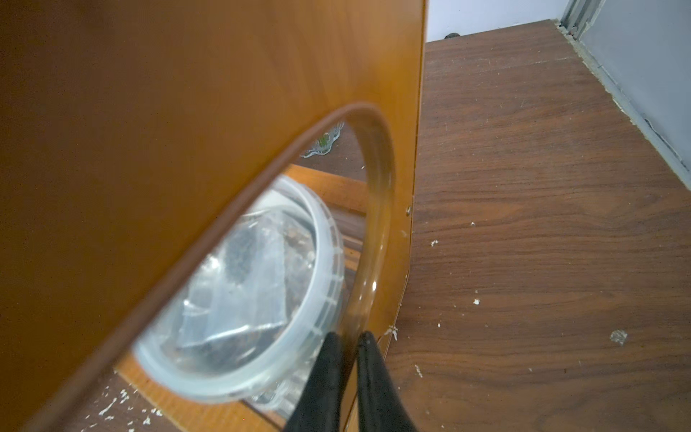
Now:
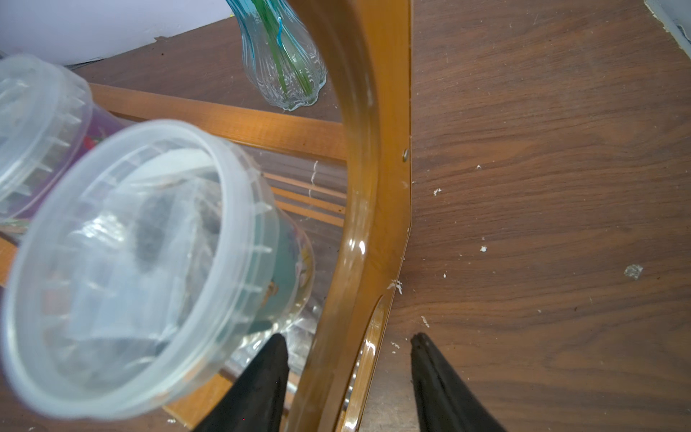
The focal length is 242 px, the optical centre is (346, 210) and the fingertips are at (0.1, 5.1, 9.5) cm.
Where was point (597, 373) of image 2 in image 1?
out of view
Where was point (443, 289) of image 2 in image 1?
[437, 338]
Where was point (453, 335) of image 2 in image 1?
[446, 388]
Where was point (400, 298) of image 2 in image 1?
[395, 345]
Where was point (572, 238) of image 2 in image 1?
[559, 298]
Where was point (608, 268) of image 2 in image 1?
[594, 331]
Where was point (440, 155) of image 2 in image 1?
[438, 209]
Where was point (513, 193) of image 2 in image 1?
[503, 251]
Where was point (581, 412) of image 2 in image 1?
out of view
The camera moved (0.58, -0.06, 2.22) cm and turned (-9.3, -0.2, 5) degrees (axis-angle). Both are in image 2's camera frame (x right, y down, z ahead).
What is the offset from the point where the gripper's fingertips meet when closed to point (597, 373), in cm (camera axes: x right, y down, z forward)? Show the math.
Match in image 1: out of view, so can't triangulate
Depth ~ 19.5 cm
Right of the camera ~ 20.2 cm
Down from the camera ~ 12.3 cm
Offset = (right, down, depth) - fingertips = (20.2, 12.3, 19.5) - (0.1, 5.1, 9.5) = (20.1, 7.2, 10.0) cm
Is that point where the fingertips would close? no
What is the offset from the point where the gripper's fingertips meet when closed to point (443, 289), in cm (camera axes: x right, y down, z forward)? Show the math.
Match in image 1: (437, 338)
Lens distortion: small
Corrected for the turn = (437, 338) rotated by (9.3, 0.2, -5) degrees = (440, 284)
Disparity in y = 284 - 289 = -5 px, too small to triangulate
Depth ~ 23.7 cm
Right of the camera ~ 9.5 cm
Down from the camera ~ 7.2 cm
Offset = (right, down, depth) - fingertips = (9.5, 7.2, 23.7) - (0.1, 5.1, 9.5) = (9.4, 2.1, 14.2) cm
Is that point where the fingertips would close? no
